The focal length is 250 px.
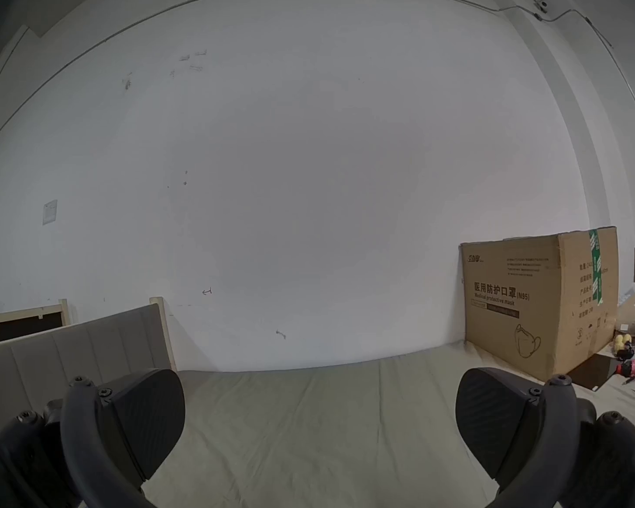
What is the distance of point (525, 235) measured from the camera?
44.14 inches

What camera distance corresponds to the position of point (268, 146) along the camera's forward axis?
1107 millimetres

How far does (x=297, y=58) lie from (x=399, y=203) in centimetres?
101.1

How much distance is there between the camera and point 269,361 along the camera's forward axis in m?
1.081

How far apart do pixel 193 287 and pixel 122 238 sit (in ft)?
1.708

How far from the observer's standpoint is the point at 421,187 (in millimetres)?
1115

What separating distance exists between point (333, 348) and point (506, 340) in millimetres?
762

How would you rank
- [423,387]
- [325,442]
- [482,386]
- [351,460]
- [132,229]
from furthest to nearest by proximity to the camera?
[132,229] > [423,387] > [325,442] > [351,460] > [482,386]

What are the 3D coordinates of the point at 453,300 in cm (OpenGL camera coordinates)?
(68.0, -23.6, -110.7)

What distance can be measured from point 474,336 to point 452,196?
0.711 meters

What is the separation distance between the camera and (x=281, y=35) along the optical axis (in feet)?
3.698

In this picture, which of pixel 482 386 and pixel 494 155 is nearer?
pixel 482 386

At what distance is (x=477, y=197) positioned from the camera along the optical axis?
3.669 ft

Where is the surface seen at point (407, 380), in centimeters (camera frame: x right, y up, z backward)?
(33.8, -47.8, -81.7)

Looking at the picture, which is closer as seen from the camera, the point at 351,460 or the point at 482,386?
the point at 482,386

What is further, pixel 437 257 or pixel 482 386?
pixel 437 257

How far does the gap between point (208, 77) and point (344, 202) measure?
1.092 meters

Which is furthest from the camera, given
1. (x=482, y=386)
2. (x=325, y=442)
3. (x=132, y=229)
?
(x=132, y=229)

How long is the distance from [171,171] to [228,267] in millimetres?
599

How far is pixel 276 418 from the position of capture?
66.8 centimetres

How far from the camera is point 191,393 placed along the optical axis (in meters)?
0.812

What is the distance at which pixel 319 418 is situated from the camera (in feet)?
2.138

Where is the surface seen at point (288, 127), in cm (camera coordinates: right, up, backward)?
(-14.3, 62.4, -111.1)
